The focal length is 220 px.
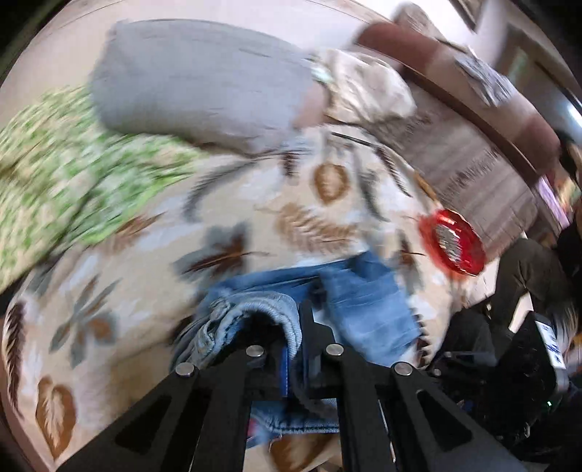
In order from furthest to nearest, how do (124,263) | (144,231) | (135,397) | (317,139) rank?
(317,139)
(144,231)
(124,263)
(135,397)

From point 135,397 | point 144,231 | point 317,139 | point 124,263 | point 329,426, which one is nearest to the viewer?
point 329,426

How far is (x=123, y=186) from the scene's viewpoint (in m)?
0.327

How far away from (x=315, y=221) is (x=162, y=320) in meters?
0.324

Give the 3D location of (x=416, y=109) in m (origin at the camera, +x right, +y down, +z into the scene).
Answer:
(0.480, -0.530, 0.621)

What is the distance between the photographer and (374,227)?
424 millimetres

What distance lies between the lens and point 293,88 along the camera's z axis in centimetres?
48.2

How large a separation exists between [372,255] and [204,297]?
0.262 meters

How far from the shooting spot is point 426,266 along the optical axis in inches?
16.91

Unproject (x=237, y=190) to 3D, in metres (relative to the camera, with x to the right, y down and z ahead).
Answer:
(-0.107, -0.119, 0.436)

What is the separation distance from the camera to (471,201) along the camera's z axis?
0.495m

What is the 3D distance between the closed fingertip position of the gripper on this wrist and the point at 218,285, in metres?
0.196

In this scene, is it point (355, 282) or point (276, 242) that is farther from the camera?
point (276, 242)

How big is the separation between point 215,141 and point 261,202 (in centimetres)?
19.8

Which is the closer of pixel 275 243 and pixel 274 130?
pixel 275 243

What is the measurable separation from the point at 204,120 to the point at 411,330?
1.756 feet

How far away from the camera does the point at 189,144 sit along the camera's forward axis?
0.431 m

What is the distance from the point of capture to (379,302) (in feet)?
0.930

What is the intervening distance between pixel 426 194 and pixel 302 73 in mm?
501

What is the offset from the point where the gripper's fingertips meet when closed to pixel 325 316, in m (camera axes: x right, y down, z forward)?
(0.048, 0.055, 0.158)

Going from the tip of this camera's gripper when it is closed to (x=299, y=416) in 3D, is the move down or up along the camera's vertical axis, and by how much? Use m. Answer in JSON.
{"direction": "down", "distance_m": 0.041}

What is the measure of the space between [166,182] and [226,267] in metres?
0.243

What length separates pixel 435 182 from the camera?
0.578 metres

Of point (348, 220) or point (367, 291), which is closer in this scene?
point (367, 291)

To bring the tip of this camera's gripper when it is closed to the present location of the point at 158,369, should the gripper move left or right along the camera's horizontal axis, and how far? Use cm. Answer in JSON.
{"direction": "left", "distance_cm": 17.2}

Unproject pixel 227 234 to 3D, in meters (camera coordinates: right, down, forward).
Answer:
(-0.108, -0.026, 0.374)

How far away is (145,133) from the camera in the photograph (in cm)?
36.4
